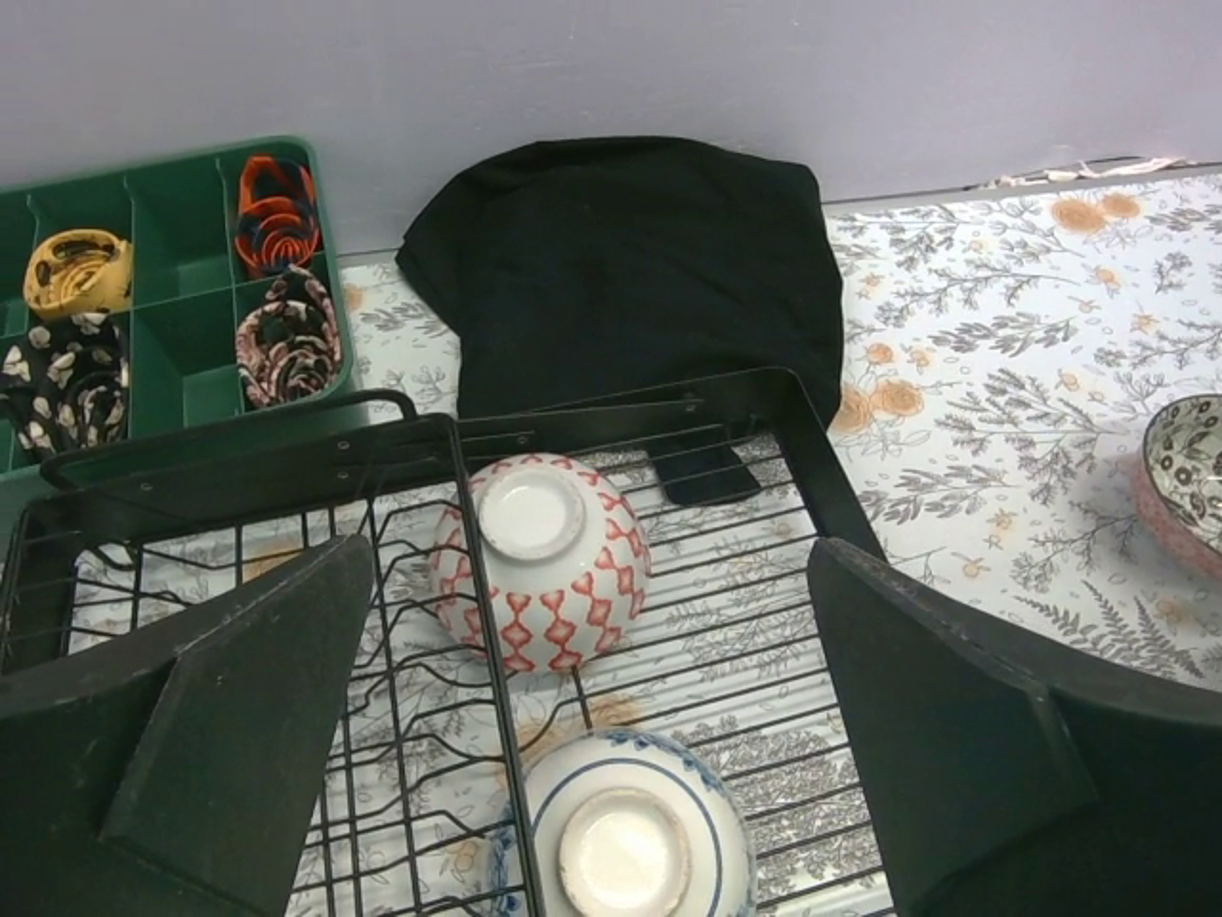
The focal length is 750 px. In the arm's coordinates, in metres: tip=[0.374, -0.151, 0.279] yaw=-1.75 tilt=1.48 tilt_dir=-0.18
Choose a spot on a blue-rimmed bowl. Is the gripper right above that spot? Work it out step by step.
Blue-rimmed bowl: pixel (621, 831)
Spot straight below the gripper: (577, 771)
Error right in the image ≈ 0.017 m
Error up in the image ≈ -0.024 m
Image right, in the arm's axes = (cos(yaw), sin(yaw)) = (cos(-1.75), sin(-1.75)) = (-0.178, -0.984)
Image up, in the arm's axes = (-sin(yaw), cos(yaw)) = (0.984, -0.178)
Move = error right × image right + error up × image up = 0.017 × (-0.178, -0.984) + (-0.024) × (0.984, -0.178) = (-0.027, -0.012) m
Target = tip + move = (0.374, -0.151) + (-0.027, -0.012) = (0.347, -0.163) m
Distance to move = √((-0.027)² + (-0.012)²) = 0.030 m
Lined up (within 0.02 m)? 0.030 ≥ 0.02, so no
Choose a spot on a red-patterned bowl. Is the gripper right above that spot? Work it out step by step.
Red-patterned bowl: pixel (543, 564)
Spot straight below the gripper: (577, 771)
Error right in the image ≈ -0.018 m
Error up in the image ≈ 0.086 m
Image right, in the arm's axes = (cos(yaw), sin(yaw)) = (cos(-1.75), sin(-1.75)) = (-0.178, -0.984)
Image up, in the arm's axes = (-sin(yaw), cos(yaw)) = (0.984, -0.178)
Move = error right × image right + error up × image up = -0.018 × (-0.178, -0.984) + 0.086 × (0.984, -0.178) = (0.088, 0.002) m
Target = tip + move = (0.374, -0.151) + (0.088, 0.002) = (0.462, -0.149) m
Distance to move = √(0.088² + 0.002²) = 0.088 m
Lined up (within 0.02 m)? 0.088 ≥ 0.02, so no
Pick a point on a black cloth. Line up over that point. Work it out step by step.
Black cloth: pixel (629, 249)
Spot straight below the gripper: (577, 771)
Error right in the image ≈ 0.027 m
Error up in the image ≈ 0.333 m
Image right, in the arm's axes = (cos(yaw), sin(yaw)) = (cos(-1.75), sin(-1.75)) = (-0.178, -0.984)
Image up, in the arm's axes = (-sin(yaw), cos(yaw)) = (0.984, -0.178)
Move = error right × image right + error up × image up = 0.027 × (-0.178, -0.984) + 0.333 × (0.984, -0.178) = (0.323, -0.086) m
Target = tip + move = (0.374, -0.151) + (0.323, -0.086) = (0.697, -0.237) m
Distance to move = √(0.323² + (-0.086)²) = 0.334 m
Lined up to begin with (within 0.02 m)? 0.334 ≥ 0.02, so no
